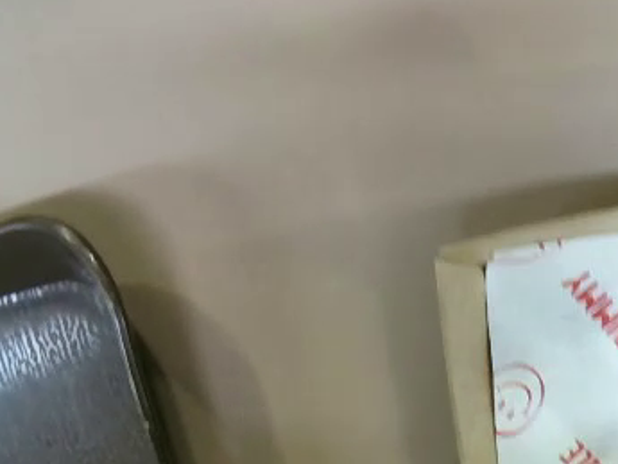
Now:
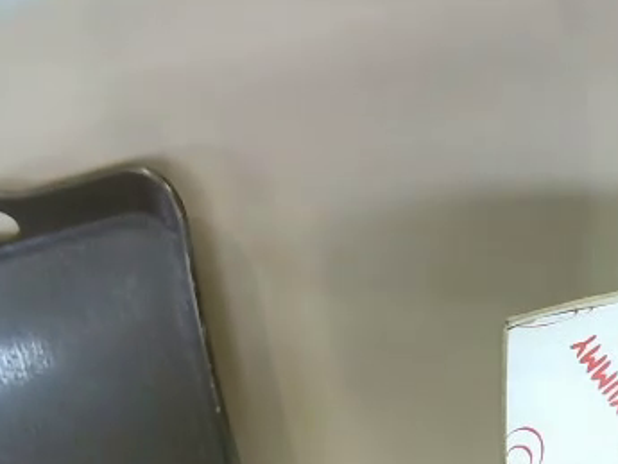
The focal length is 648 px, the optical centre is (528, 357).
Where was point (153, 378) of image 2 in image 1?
out of view
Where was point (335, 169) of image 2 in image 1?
[387, 206]
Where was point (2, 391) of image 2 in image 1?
out of view
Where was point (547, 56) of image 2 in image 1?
out of view
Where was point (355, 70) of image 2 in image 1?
[419, 26]
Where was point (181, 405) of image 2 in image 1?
out of view
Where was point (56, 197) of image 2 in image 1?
out of view
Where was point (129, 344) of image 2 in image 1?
out of view
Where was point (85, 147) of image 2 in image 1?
out of view
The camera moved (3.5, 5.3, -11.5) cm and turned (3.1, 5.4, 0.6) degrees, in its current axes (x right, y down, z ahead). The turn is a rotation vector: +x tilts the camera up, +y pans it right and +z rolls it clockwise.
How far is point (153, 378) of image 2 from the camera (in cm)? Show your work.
Same point in image 1: out of view, so can't triangulate
Depth by eye ≈ 26.9 cm
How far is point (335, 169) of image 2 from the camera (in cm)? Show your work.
Same point in image 1: (387, 206)
Lens distortion: too large to triangulate
Depth by eye ≈ 26.1 cm
